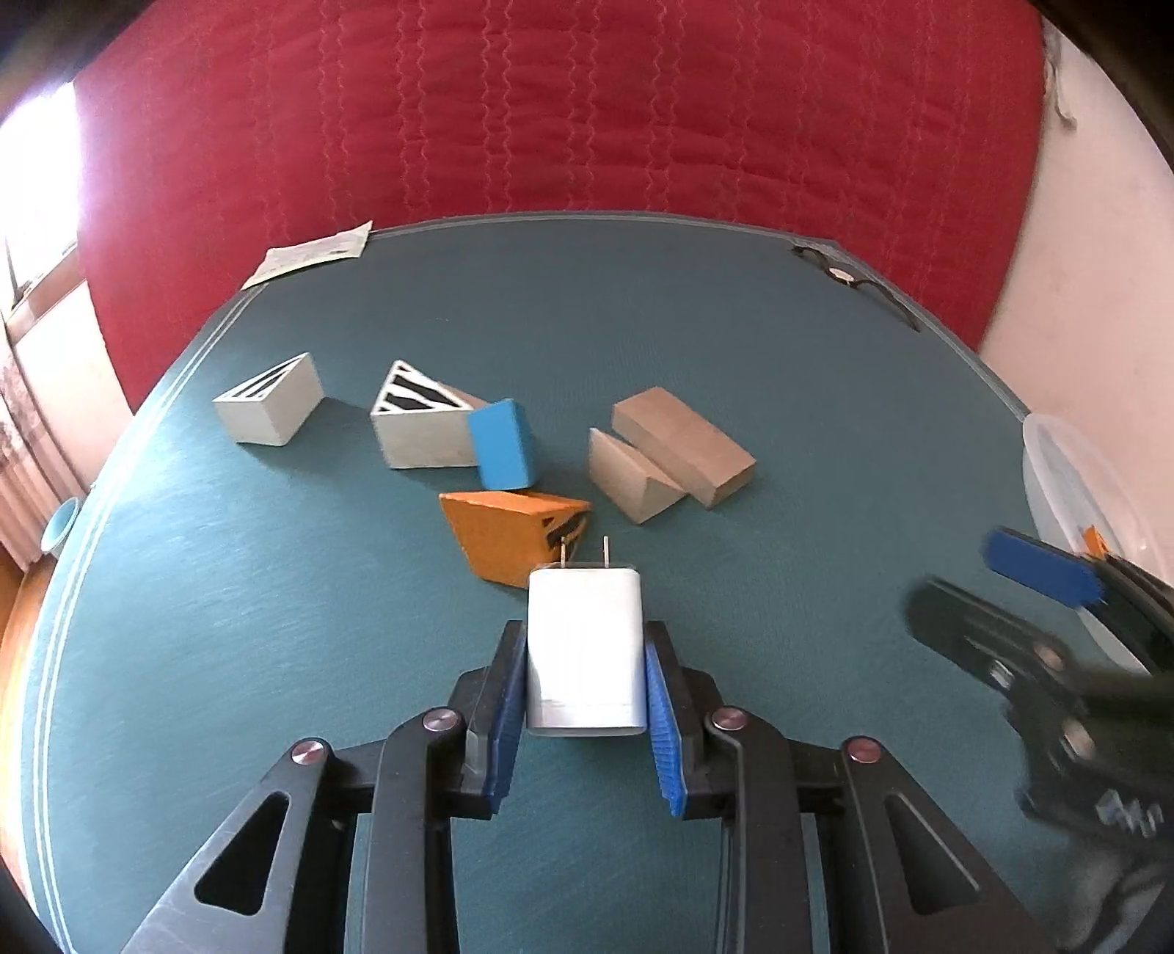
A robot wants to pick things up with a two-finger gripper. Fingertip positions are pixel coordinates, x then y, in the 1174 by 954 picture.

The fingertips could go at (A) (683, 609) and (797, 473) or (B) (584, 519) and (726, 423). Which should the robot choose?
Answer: B

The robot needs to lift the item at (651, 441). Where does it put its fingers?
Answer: [[588, 521], [714, 413]]

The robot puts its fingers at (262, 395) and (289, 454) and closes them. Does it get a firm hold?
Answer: Yes

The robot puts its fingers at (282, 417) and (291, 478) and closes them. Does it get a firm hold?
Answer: No

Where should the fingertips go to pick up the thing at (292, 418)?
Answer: [[209, 427], [327, 420]]

